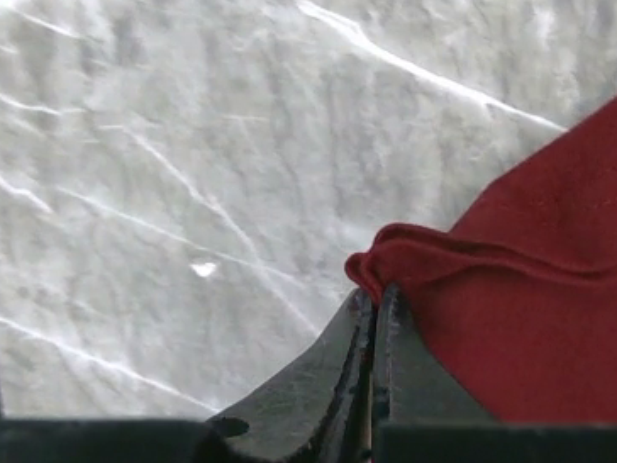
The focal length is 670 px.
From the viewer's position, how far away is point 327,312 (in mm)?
206

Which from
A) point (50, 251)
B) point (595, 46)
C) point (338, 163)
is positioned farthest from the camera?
point (50, 251)

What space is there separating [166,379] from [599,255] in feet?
0.460

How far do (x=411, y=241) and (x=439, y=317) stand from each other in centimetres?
2.7

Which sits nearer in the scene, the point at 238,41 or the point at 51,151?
the point at 238,41

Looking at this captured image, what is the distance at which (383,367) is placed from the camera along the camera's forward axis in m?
0.098

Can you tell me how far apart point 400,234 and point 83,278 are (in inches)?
4.17

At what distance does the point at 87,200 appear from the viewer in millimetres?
209

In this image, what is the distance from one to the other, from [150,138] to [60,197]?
1.37 inches

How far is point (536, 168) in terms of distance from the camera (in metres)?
0.172

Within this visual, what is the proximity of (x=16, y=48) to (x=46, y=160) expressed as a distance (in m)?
0.032

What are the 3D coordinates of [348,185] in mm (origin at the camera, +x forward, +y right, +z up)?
(193, 12, 13)

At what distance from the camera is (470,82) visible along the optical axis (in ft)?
0.582

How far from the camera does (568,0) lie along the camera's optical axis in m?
0.166

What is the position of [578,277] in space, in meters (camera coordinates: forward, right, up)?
(0.170, 0.072, -0.012)

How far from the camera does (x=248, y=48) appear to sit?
18.6cm

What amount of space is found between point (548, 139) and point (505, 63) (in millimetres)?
24

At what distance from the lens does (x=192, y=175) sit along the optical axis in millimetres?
201

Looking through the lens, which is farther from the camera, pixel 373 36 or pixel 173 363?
pixel 173 363

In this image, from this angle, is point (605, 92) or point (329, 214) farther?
point (329, 214)

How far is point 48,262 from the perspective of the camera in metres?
0.218

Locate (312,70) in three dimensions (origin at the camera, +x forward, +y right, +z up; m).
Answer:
(0.185, 0.001, 0.044)

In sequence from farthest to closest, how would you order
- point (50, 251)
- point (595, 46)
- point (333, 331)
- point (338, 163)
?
point (50, 251) > point (338, 163) > point (595, 46) > point (333, 331)
